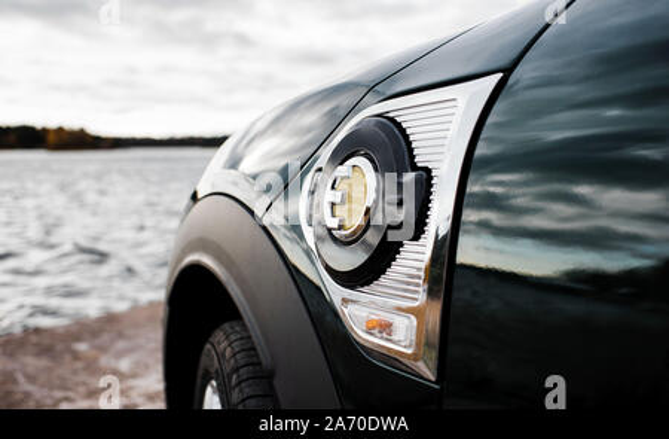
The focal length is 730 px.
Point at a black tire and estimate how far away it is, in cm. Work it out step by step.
Position in the image: (234, 371)
Edge pixels: (216, 329), (250, 408)
Size in the image = √((250 - 216)² + (408 - 329)²) = 86 px
True size ≈ 11.3 cm
Depth = focal length × true size / size in the image = 730 × 11.3 / 86 = 95.9 cm
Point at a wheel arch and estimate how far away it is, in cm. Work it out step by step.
Position in the image: (244, 296)
Edge pixels: (185, 218), (302, 407)
Size in the image = √((302 - 185)² + (407 - 218)²) = 222 px
True size ≈ 28.6 cm
Depth = focal length × true size / size in the image = 730 × 28.6 / 222 = 94.0 cm
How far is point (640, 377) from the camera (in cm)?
56.6
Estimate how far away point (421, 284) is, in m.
0.686
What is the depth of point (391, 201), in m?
0.708
